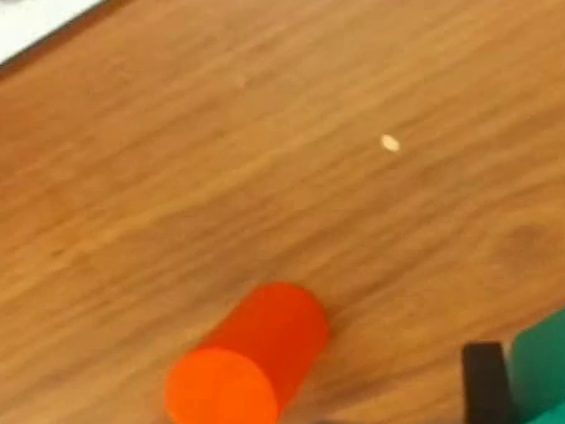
Seen from the camera, the point at (31,155) lies at a depth of 32 cm.
The distance from the camera to the point at (178,347) is 32 cm.
Along the camera's viewing axis, the point at (183,59) is 30 cm out.
The point at (178,347) and the point at (391,289) sit about 8 cm from each other.
